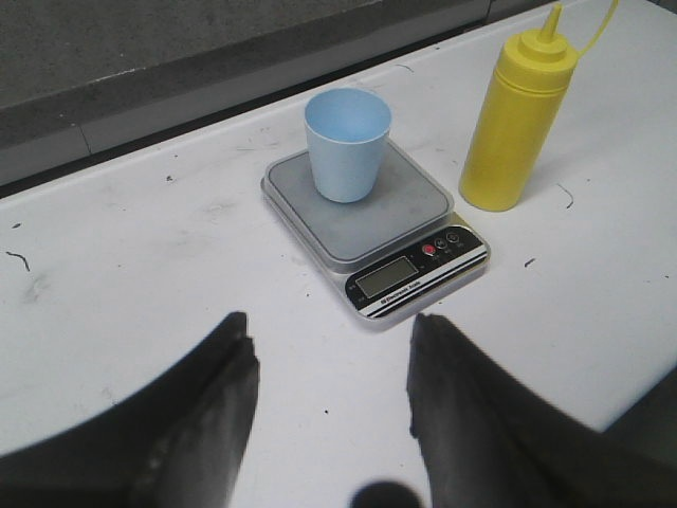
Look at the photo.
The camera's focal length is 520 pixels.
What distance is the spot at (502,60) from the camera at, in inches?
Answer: Approx. 16.9 in
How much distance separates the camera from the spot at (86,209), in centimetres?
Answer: Approx. 51.6 cm
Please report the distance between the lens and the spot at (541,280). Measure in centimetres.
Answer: Approx. 47.8 cm
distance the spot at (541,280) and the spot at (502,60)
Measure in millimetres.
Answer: Approx. 198 mm
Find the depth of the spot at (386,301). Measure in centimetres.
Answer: Approx. 43.2 cm
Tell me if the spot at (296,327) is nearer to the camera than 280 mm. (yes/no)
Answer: No
